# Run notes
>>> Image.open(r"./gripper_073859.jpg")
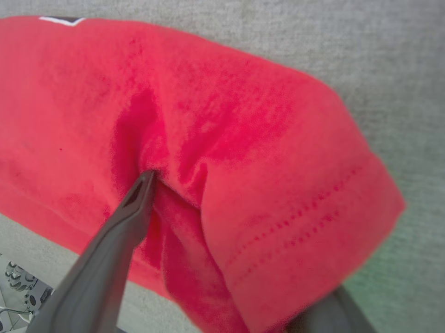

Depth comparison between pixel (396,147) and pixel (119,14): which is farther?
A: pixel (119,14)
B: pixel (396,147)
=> A: pixel (119,14)
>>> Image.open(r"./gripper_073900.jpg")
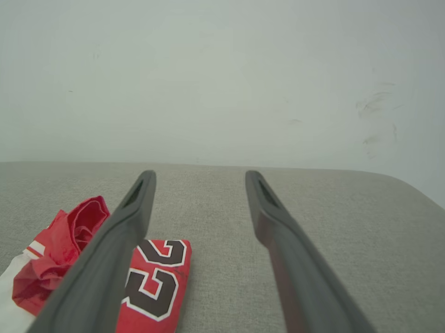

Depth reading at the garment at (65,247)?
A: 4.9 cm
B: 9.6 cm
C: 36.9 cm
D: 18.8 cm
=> D: 18.8 cm
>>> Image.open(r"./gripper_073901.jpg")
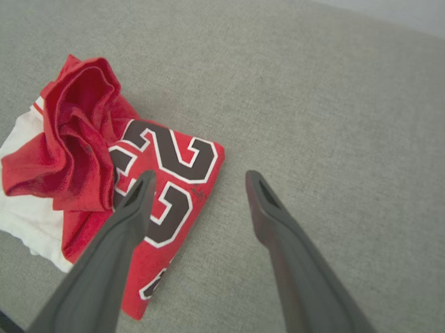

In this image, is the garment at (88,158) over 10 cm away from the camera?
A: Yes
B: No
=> A: Yes
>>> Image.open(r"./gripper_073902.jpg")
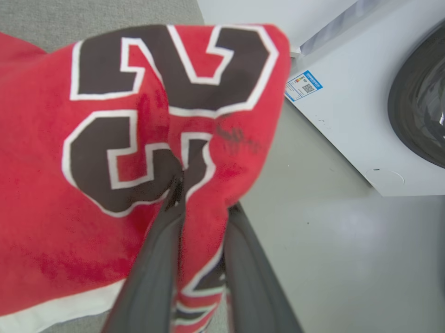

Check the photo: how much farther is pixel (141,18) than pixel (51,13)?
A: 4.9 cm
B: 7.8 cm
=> A: 4.9 cm
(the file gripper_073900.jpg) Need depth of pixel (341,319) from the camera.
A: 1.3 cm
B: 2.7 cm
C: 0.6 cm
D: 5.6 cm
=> D: 5.6 cm
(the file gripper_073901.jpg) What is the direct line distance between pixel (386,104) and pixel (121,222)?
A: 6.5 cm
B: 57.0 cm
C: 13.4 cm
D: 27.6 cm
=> D: 27.6 cm
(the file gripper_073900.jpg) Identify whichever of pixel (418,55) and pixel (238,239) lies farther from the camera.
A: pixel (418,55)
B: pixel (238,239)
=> A: pixel (418,55)
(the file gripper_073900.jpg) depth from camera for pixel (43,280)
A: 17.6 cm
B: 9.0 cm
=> A: 17.6 cm
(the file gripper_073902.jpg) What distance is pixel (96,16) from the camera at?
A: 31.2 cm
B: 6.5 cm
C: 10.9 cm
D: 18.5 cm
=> D: 18.5 cm
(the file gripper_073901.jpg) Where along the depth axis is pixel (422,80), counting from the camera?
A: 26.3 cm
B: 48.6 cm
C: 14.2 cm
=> A: 26.3 cm
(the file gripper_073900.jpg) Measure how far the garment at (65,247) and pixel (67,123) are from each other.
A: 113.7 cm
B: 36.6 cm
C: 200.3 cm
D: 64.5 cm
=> D: 64.5 cm
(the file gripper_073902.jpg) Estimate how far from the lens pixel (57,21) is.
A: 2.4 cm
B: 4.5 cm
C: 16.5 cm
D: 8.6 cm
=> C: 16.5 cm
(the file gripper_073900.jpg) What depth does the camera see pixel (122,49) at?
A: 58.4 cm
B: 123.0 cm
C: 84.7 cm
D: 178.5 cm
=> A: 58.4 cm
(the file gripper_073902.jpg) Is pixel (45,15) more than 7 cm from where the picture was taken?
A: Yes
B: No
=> A: Yes
